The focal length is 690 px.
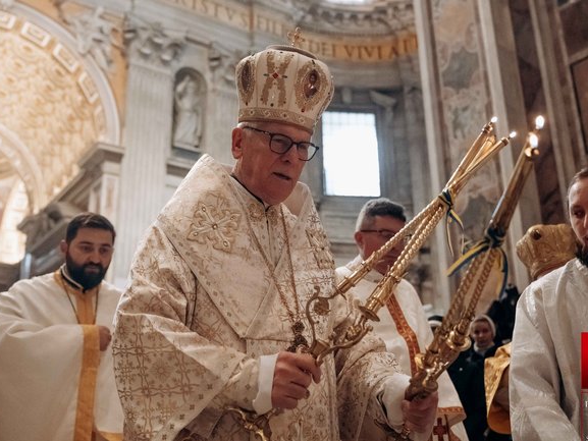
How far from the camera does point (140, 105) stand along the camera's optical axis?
11.3m

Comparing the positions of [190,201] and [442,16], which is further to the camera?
[442,16]

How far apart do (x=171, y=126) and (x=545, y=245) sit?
894cm

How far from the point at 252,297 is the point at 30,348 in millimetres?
1910

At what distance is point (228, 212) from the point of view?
2.29m

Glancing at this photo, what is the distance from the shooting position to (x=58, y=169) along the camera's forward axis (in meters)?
13.4

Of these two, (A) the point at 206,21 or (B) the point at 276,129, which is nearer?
(B) the point at 276,129

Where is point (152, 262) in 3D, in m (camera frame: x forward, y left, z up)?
(2.08, 0.43, -0.13)

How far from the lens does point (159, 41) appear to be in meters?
11.7

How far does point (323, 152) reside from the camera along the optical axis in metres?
13.9

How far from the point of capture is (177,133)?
11621 millimetres

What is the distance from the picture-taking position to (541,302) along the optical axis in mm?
2632

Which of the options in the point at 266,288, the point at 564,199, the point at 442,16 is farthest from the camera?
the point at 442,16

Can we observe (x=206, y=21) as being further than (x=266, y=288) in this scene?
Yes

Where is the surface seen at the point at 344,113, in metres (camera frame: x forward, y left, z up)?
(14.26, -1.04, 2.19)

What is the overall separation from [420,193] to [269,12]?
4.53m

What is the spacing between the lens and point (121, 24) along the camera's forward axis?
11.7 meters

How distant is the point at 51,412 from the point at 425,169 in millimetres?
11025

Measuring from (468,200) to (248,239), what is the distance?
5590 mm

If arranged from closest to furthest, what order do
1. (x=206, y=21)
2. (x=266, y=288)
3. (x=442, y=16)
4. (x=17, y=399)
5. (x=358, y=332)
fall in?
(x=358, y=332)
(x=266, y=288)
(x=17, y=399)
(x=442, y=16)
(x=206, y=21)

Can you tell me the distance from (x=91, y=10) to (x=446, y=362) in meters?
11.2

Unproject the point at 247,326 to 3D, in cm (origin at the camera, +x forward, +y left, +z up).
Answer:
(210, 14, -32)

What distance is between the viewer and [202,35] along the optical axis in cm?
1233
